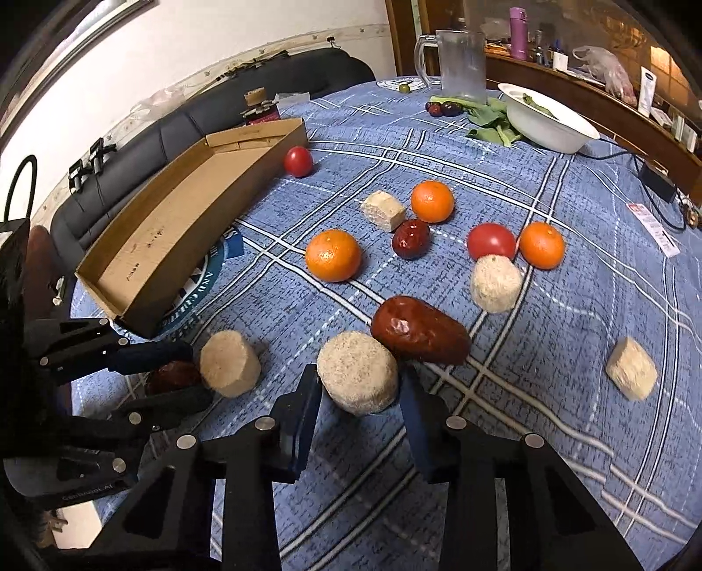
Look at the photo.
Which has the larger distance to the camera, the point at column 190, row 179 or the pale round cake at column 356, row 373? point at column 190, row 179
Checking: how far is the long glossy date at column 418, row 336 from my camera right now? Give it in centimeters. Leave out the unit. 11.6
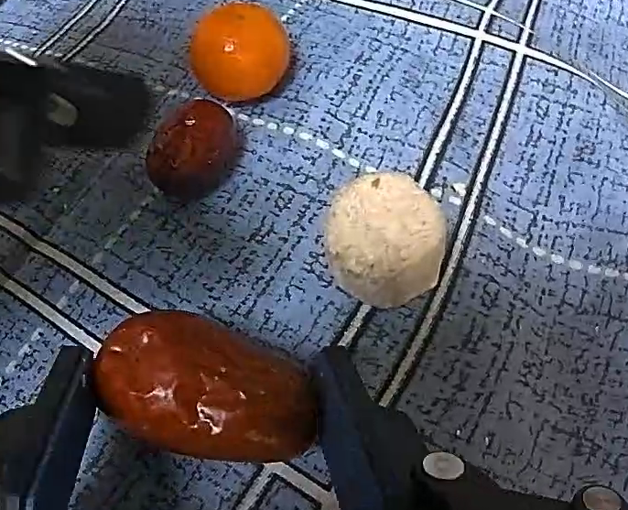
Which has the larger distance to the camera, the tablecloth at column 596, row 226 or the red date at column 204, row 399? tablecloth
Checking: how far is the point at column 294, row 298 from my camera right now? Give it in centimeters. Leave out the unit. 14.3
